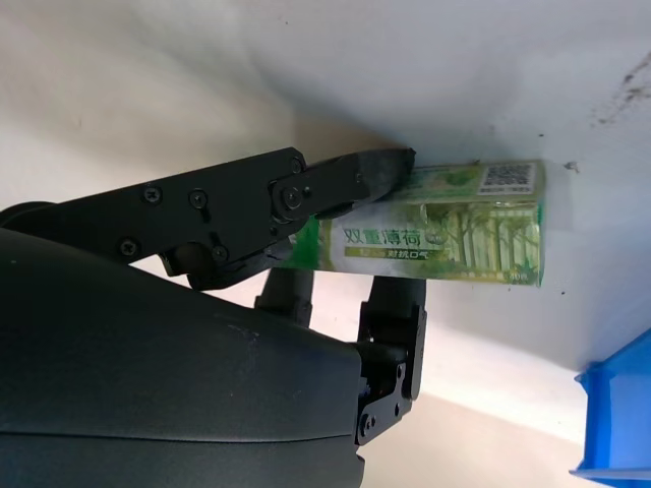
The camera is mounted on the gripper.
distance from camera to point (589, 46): 99 mm
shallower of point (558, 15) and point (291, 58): point (558, 15)
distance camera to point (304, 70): 133 mm
